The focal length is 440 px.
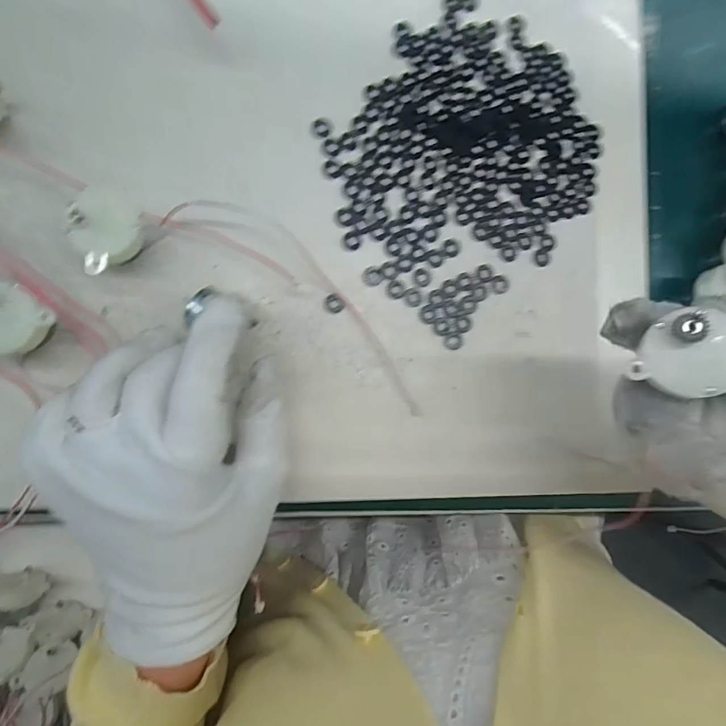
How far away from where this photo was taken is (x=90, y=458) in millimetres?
174

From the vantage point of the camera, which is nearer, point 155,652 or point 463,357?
point 155,652

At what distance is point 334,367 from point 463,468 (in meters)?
0.092

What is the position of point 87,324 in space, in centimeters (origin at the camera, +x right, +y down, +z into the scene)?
(-13.4, -1.9, 21.2)

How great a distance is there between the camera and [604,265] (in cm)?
27.0

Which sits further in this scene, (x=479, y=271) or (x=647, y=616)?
(x=479, y=271)

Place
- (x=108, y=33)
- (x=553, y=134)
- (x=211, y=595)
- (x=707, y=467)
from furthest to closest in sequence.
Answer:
1. (x=553, y=134)
2. (x=108, y=33)
3. (x=211, y=595)
4. (x=707, y=467)

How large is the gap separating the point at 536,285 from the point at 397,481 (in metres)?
0.141

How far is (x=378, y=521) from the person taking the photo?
31.9 centimetres

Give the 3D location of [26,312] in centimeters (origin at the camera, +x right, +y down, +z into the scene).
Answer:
(-14.6, -2.2, 19.1)

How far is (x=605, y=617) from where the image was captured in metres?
0.193

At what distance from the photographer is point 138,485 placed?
171 mm

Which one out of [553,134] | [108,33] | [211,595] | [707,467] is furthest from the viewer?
[553,134]

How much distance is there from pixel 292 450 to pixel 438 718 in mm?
127

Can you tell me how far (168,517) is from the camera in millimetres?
171

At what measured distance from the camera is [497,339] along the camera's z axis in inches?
10.06

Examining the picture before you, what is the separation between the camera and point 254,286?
0.235m

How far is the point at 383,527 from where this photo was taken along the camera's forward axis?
0.315m

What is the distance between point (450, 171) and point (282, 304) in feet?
0.411

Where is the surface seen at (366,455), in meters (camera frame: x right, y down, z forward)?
(0.002, 0.050, 0.237)

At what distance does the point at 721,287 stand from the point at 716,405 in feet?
0.350

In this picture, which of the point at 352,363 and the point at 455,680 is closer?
the point at 455,680

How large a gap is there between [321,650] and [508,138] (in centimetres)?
29.4
